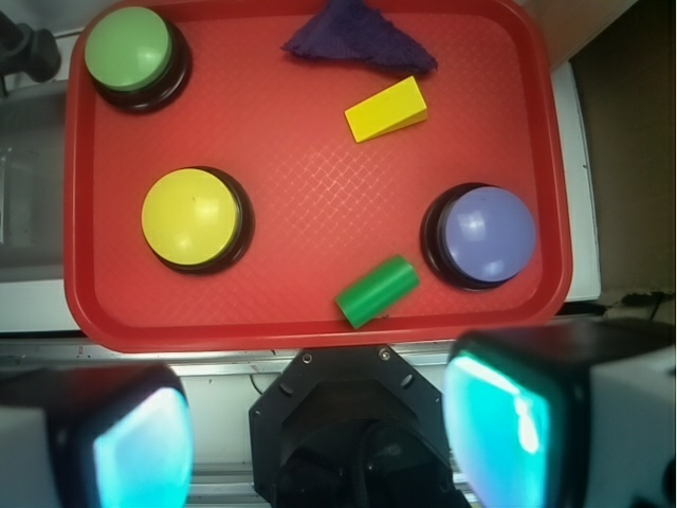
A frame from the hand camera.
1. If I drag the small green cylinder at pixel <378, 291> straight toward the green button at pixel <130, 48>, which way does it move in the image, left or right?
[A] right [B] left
[B] left
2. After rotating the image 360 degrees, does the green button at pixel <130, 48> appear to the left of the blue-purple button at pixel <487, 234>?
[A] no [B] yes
[B] yes
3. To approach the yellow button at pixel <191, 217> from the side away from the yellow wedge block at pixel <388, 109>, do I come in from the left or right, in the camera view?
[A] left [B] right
[A] left
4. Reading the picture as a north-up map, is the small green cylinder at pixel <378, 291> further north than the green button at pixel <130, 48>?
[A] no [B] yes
[A] no
